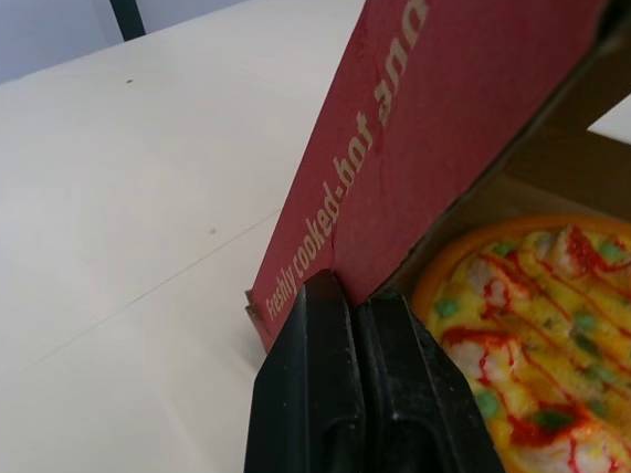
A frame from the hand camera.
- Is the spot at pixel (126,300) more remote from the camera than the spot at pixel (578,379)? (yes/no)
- yes
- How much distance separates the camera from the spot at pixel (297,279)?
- approximately 13 centimetres
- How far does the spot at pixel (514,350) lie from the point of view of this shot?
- approximately 18 centimetres
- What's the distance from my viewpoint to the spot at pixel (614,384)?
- approximately 18 centimetres
